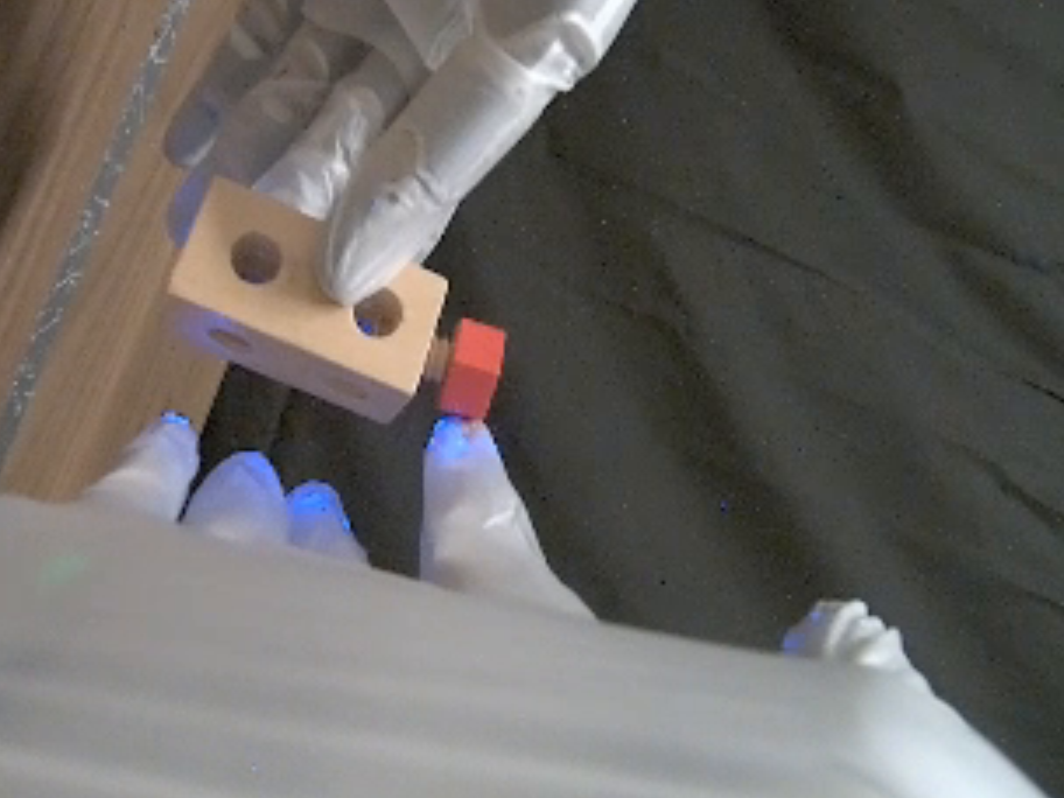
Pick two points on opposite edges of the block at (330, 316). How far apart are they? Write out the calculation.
True span ~ 5.5 cm
Opposite edges: (180, 249), (429, 361)
Span in pixels = sqrt((429 - 180)**2 + (361 - 249)**2) = 273 px
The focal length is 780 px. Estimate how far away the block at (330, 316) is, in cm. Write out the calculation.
Distance from the camera = focal length * true span / span in pixels = 780 * 5.5 / 273 = 15.7 cm
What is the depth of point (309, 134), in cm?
19.6
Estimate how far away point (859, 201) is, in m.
0.66
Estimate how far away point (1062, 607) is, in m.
0.62
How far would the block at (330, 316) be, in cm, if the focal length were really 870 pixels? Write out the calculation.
Distance from the camera = focal length * true span / span in pixels = 870 * 5.5 / 273 = 17.5 cm
